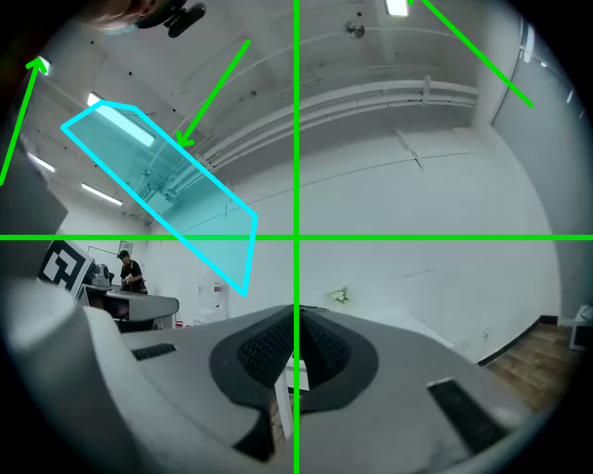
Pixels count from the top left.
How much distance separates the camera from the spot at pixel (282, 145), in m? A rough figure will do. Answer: 2.0 meters.
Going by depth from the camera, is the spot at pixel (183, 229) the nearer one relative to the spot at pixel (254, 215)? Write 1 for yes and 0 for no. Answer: 0
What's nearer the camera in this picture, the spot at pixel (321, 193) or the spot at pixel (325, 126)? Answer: The spot at pixel (321, 193).
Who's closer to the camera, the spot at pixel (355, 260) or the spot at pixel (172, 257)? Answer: The spot at pixel (355, 260).
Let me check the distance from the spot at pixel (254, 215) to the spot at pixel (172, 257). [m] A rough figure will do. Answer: 2.4 meters.
